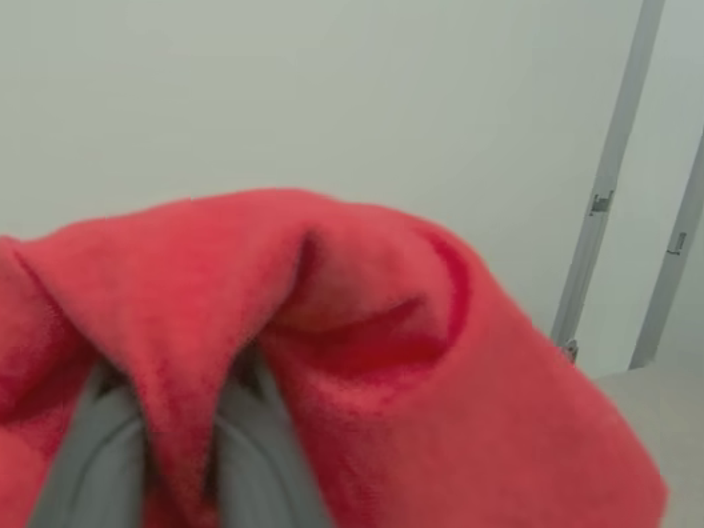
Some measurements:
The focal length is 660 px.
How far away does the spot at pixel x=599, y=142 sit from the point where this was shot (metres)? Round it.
The camera is 1.16 metres from the spot at pixel x=599, y=142.
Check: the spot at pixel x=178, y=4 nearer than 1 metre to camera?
Yes.
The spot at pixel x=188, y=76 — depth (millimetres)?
Roughly 634 millimetres.
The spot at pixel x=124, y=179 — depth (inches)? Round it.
Maybe 25 inches.
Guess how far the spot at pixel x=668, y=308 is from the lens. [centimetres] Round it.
Depth: 119 centimetres.
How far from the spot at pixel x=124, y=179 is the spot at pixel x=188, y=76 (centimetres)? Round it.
Estimated: 12 centimetres.
